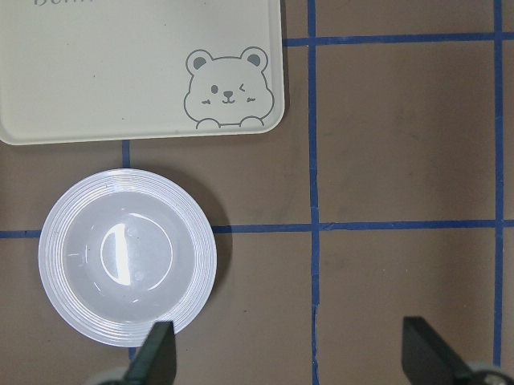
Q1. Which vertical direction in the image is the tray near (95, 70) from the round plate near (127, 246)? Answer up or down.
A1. Up

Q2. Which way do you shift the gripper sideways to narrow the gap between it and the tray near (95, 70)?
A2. Left

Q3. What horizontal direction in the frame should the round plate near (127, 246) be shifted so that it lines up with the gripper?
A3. Right

